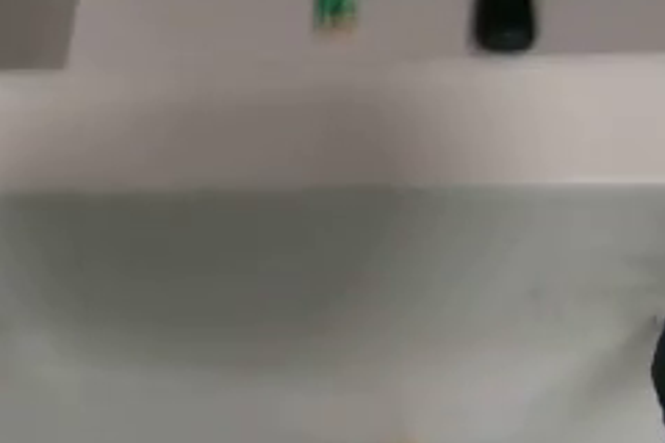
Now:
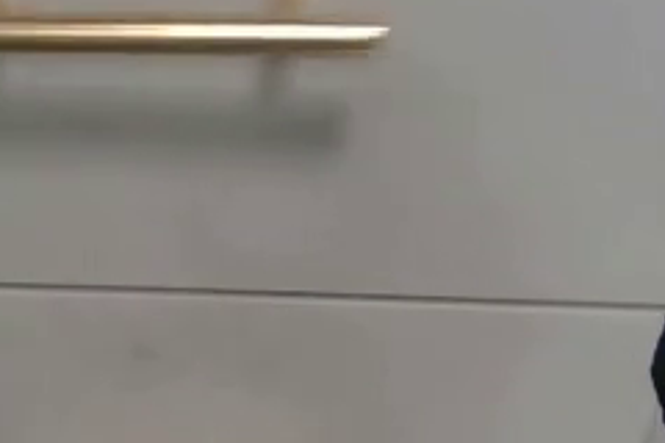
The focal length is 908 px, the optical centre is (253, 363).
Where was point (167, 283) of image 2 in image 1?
out of view
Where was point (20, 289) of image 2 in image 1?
out of view
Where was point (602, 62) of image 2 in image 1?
out of view
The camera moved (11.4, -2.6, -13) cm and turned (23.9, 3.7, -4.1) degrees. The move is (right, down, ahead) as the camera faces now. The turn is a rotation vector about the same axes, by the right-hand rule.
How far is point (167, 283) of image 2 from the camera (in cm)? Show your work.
Match in image 1: out of view, so can't triangulate
Depth ~ 37.2 cm
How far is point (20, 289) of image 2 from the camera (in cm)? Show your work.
Match in image 1: out of view, so can't triangulate
Depth ~ 38.0 cm
